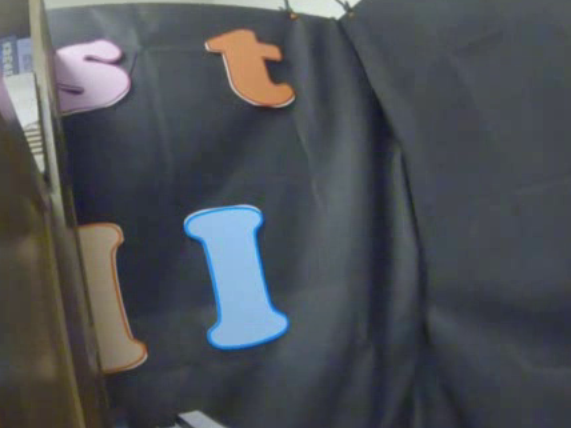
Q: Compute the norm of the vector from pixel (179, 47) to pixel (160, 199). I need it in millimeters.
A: 471
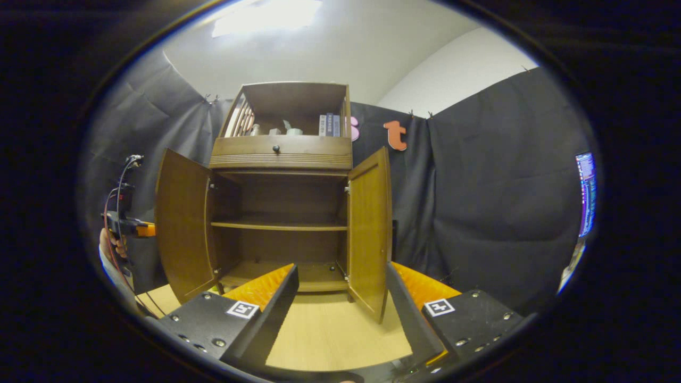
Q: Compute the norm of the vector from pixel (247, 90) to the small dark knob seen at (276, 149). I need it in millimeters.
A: 579
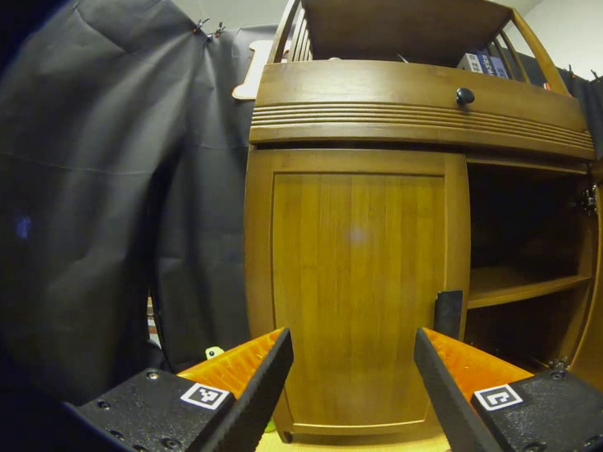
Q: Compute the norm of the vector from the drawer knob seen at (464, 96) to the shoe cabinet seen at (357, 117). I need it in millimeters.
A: 147
